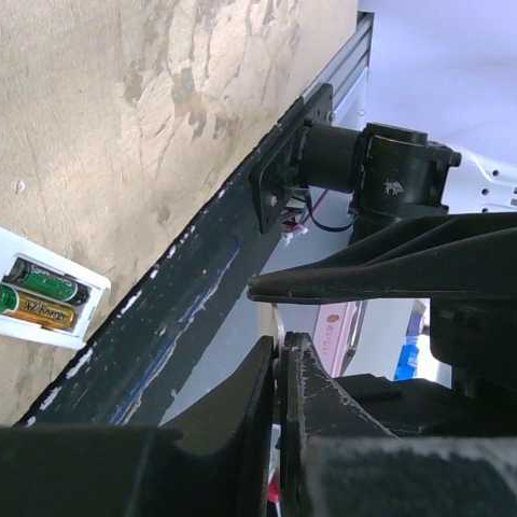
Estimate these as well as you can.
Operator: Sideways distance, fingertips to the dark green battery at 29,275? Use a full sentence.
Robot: Lining my fingers up with the dark green battery at 29,275 takes a sideways move of 9.9 cm to the left.
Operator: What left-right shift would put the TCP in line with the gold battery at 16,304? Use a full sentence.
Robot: The arm's lateral step to align the jaws with the gold battery at 16,304 is 10.2 cm to the left.
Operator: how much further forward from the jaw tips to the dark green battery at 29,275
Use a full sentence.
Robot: Along the gripper's pointing direction, the dark green battery at 29,275 lies ahead of the fingertips by 3.2 cm.
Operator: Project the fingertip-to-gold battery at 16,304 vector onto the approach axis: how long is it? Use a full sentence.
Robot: Along where the gripper points, the separation between its tips and the gold battery at 16,304 is 2.2 cm.
